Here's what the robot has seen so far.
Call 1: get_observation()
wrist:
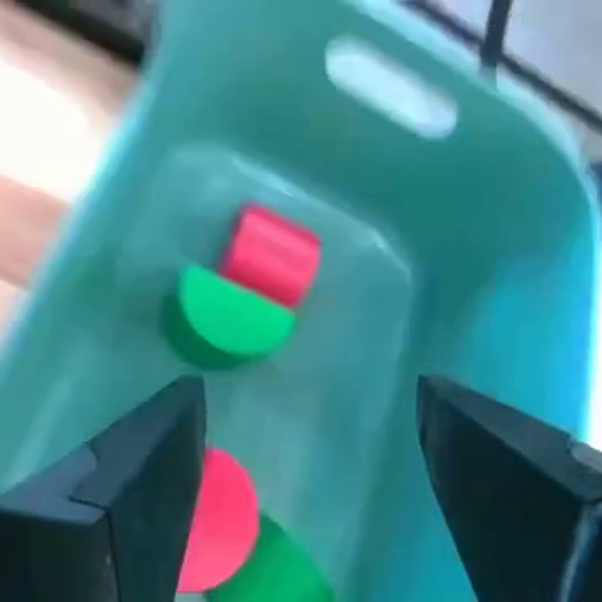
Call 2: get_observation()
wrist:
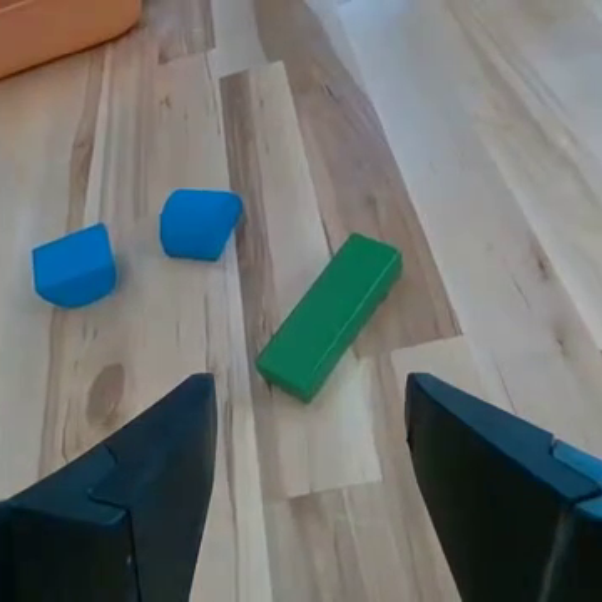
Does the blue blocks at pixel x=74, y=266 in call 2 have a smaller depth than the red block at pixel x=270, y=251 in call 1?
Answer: no
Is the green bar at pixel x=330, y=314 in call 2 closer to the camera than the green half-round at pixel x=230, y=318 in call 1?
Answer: no
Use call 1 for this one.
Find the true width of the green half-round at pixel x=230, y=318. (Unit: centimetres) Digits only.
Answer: 3.8
